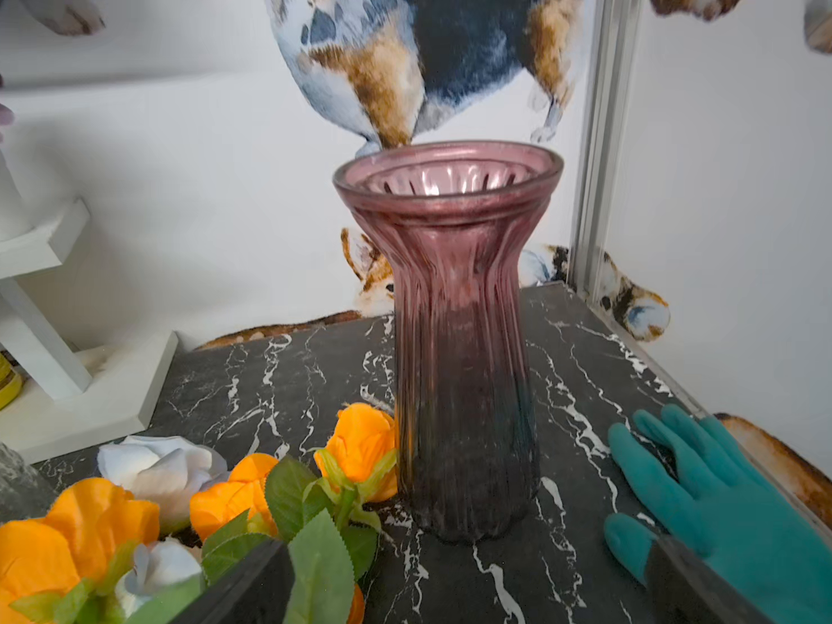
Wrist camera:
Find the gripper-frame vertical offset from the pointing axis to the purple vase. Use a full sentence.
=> The vertical component of the purple vase's offset from the gripper axis, in the wrist image, is 2 mm up.
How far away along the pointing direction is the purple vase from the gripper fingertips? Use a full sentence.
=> In the gripper's forward direction, the gap from the tips to the purple vase measures 100 mm.
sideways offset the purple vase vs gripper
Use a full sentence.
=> The horizontal offset in the image from the tool tip to the purple vase is 7 mm left.
